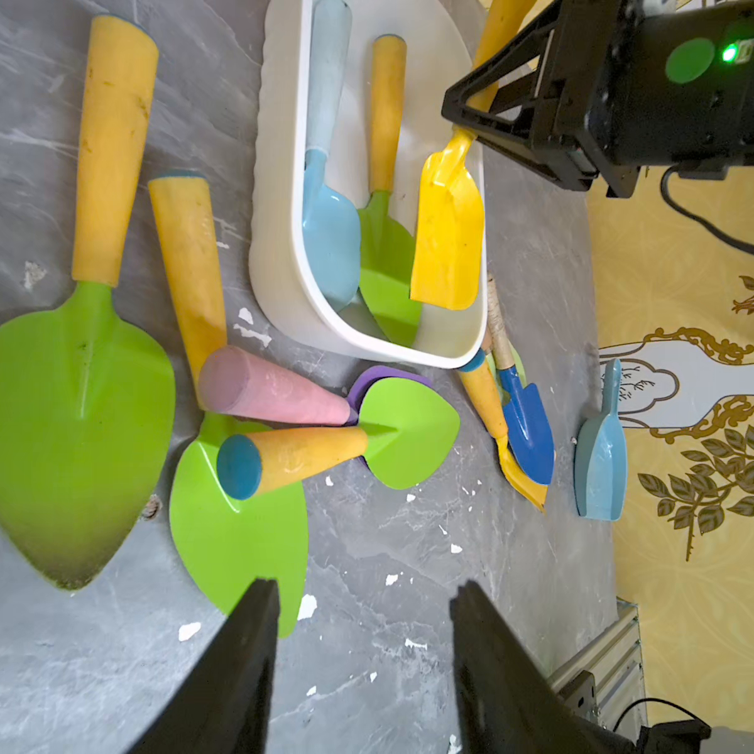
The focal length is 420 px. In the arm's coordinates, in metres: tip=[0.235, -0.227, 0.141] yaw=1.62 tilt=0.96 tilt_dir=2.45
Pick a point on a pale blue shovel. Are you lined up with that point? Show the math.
Pale blue shovel: at (331, 215)
Spot straight below the gripper: (148, 525)
Gap right in the image ~ 0.096 m
Gap up in the image ~ 0.175 m
Image right, in the arm's axes = (cos(yaw), sin(yaw)) = (cos(1.62), sin(1.62)) = (-0.049, 0.999)
Image up, in the arm's axes = (-sin(yaw), cos(yaw)) = (-0.999, -0.049)
Move = gap right * image right + gap up * image up = 0.096 * (-0.049, 0.999) + 0.175 * (-0.999, -0.049) = (-0.180, 0.087) m
New position = tip + move = (0.235, -0.227) + (-0.180, 0.087) = (0.055, -0.140) m
Length of the move = sqrt((-0.180)**2 + 0.087**2) = 0.200 m
Lined up (within 0.02 m)? 0.200 >= 0.02, so no
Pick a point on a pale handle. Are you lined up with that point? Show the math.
Pale handle: at (122, 58)
Spot straight below the gripper: (148, 525)
Gap right in the image ~ -0.037 m
Gap up in the image ~ 0.178 m
Image right, in the arm's axes = (cos(yaw), sin(yaw)) = (cos(1.62), sin(1.62)) = (-0.049, 0.999)
Image up, in the arm's axes = (-sin(yaw), cos(yaw)) = (-0.999, -0.049)
Move = gap right * image right + gap up * image up = -0.037 * (-0.049, 0.999) + 0.178 * (-0.999, -0.049) = (-0.176, -0.046) m
New position = tip + move = (0.235, -0.227) + (-0.176, -0.046) = (0.059, -0.273) m
Length of the move = sqrt((-0.176)**2 + (-0.046)**2) = 0.182 m
Lined up (within 0.02 m)? 0.182 >= 0.02, so no
